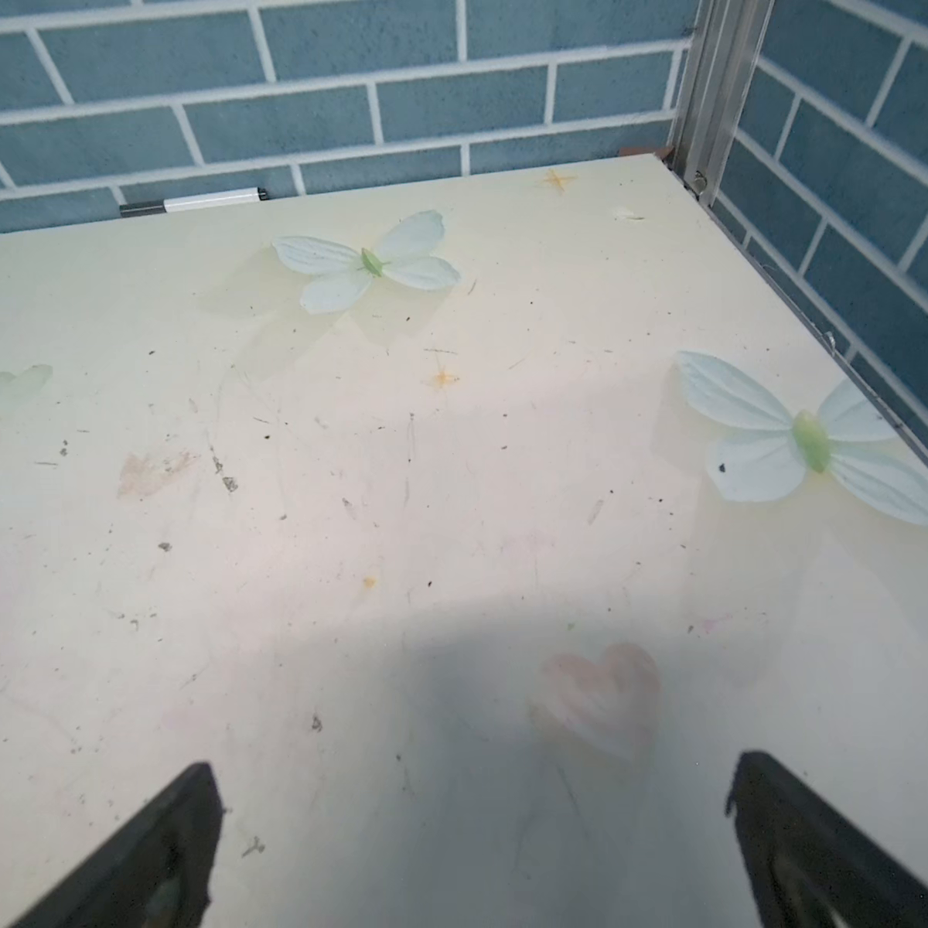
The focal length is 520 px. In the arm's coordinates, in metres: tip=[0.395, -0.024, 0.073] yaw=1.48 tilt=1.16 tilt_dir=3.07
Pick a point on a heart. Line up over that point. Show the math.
Heart: at (5, 391)
Where the gripper would land: (471, 829)
Offset right in the picture: about -0.227 m
Offset up in the picture: about 0.166 m
Picture right, in the arm's axes = (cos(yaw), sin(yaw)) = (cos(1.48), sin(1.48)) = (0.091, 0.996)
Picture up, in the arm's axes = (-sin(yaw), cos(yaw)) = (-0.996, 0.091)
Move = offset right * picture right + offset up * picture up = -0.227 * (0.091, 0.996) + 0.166 * (-0.996, 0.091) = (-0.186, -0.211) m
New position = tip + move = (0.395, -0.024) + (-0.186, -0.211) = (0.209, -0.235) m
Distance to move = sqrt((-0.186)^2 + (-0.211)^2) = 0.281 m
Lined up before the move (within 0.02 m)? 0.281 >= 0.02, so no
